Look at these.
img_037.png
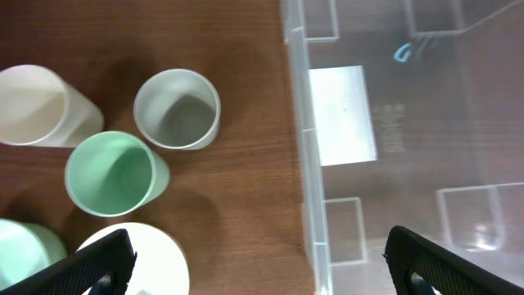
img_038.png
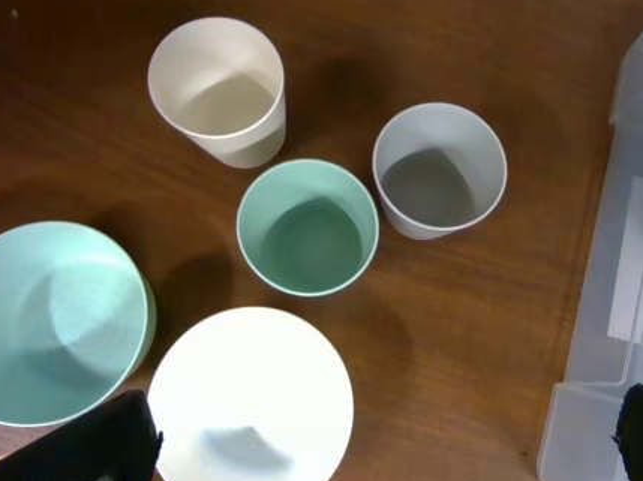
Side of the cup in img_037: left.
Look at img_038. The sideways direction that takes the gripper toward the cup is right.
